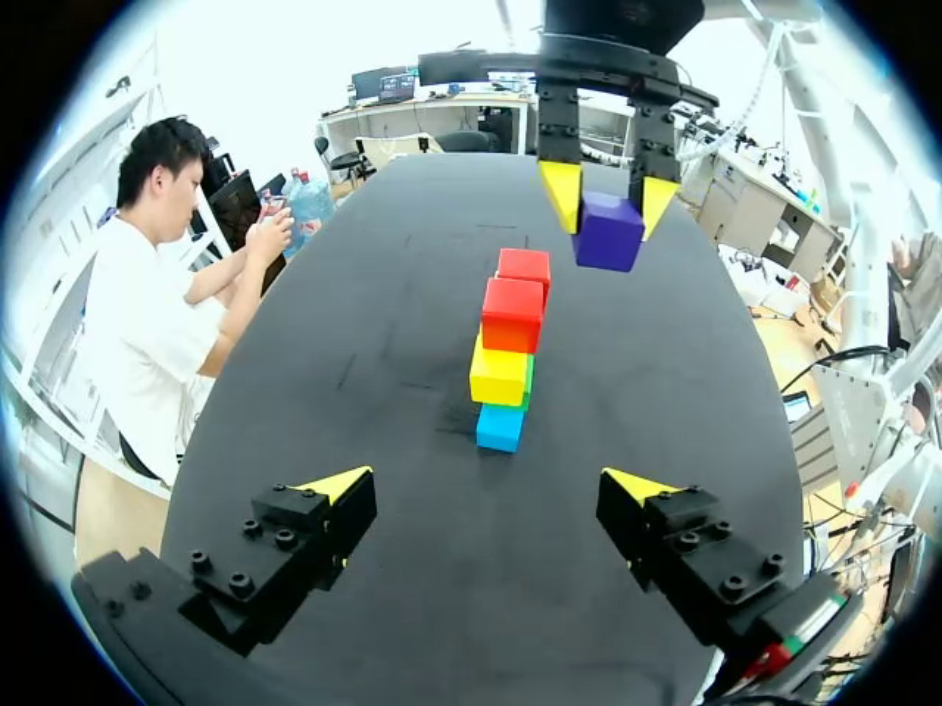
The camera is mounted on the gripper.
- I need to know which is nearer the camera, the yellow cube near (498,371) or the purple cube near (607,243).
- Should be the purple cube.
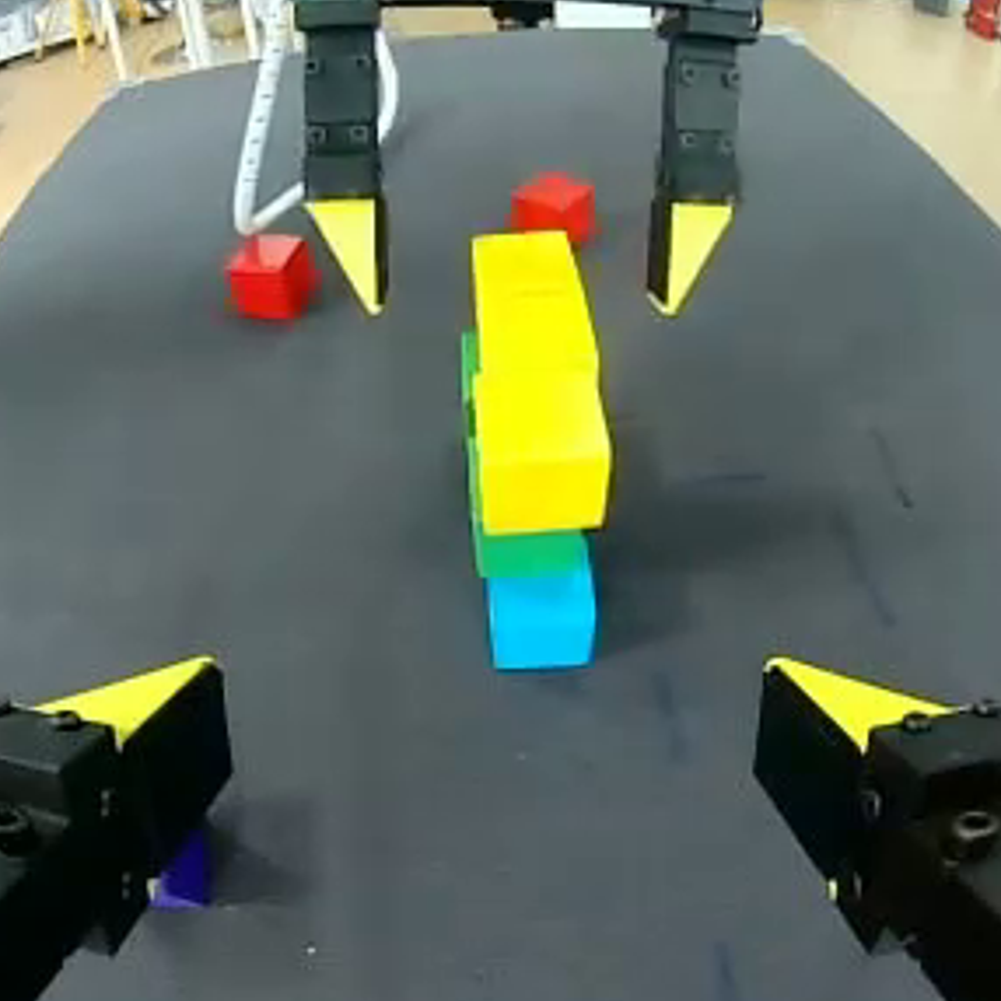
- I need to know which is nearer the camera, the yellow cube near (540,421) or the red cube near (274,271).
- Should be the yellow cube.
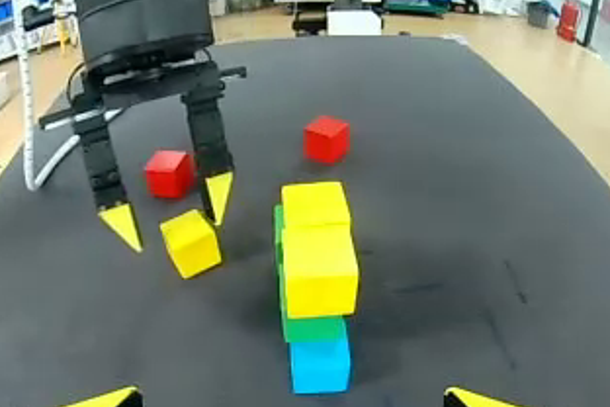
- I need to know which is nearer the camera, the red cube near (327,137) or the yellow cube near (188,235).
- Should be the yellow cube.
